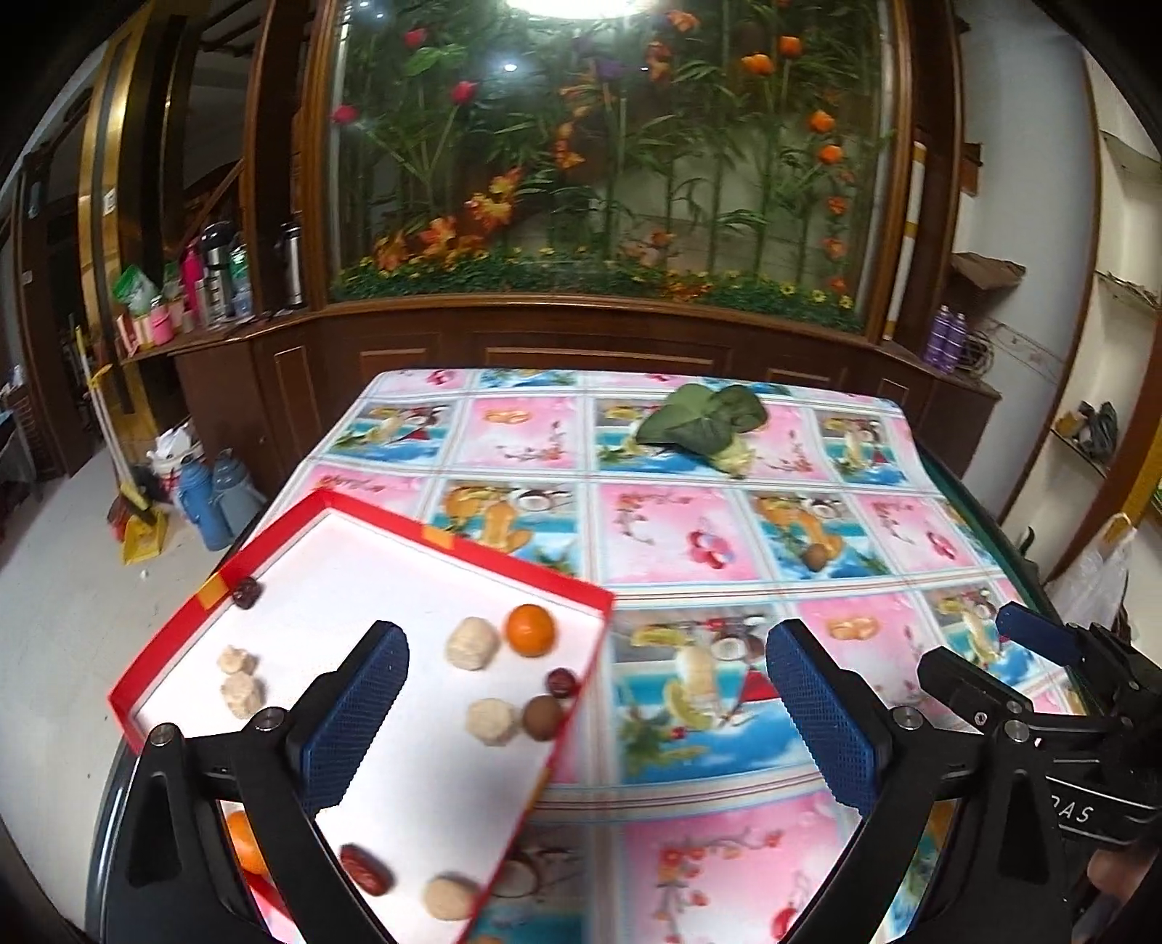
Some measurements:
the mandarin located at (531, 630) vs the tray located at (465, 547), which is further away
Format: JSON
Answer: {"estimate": "tray"}
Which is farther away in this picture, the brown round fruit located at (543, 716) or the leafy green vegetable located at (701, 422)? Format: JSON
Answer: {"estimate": "leafy green vegetable"}
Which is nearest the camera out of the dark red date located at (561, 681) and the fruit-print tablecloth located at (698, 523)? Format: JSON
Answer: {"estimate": "dark red date"}
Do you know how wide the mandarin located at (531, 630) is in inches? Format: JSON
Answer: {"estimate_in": 1.4}
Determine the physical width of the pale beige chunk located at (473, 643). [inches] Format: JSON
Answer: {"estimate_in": 1.2}
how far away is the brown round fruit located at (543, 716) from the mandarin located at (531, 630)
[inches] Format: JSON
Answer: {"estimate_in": 2.3}
